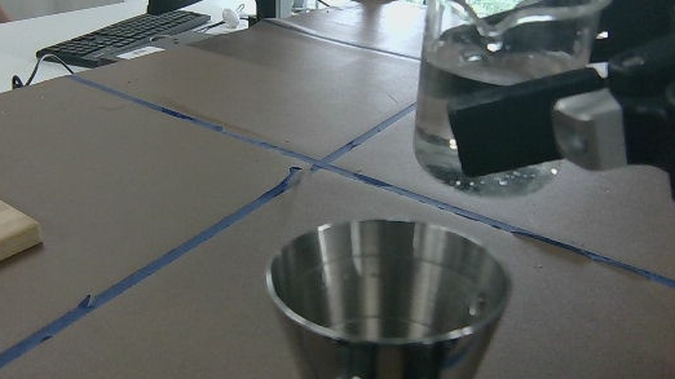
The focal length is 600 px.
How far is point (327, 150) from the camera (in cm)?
61.6
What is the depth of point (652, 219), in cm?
52.4
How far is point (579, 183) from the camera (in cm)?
57.9
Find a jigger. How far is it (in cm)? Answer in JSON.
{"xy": [391, 307], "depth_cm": 15.0}
